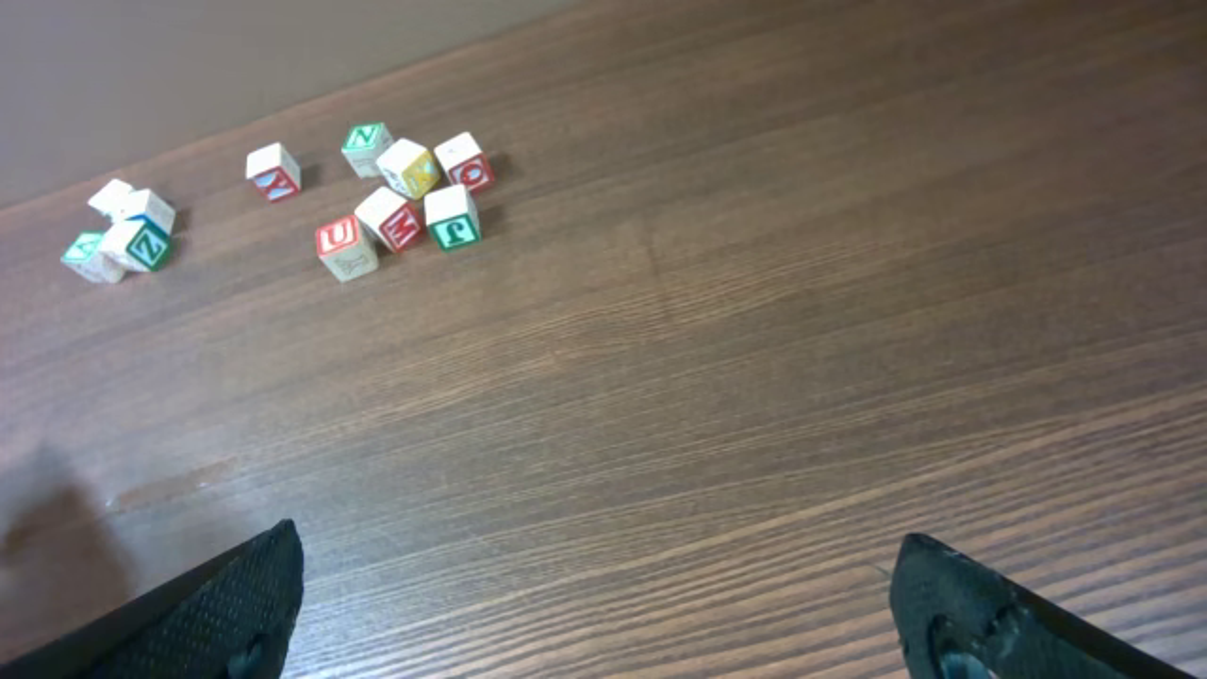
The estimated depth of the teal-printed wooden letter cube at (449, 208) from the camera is 42.5 cm.
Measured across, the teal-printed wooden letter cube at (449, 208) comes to 3.4 cm.
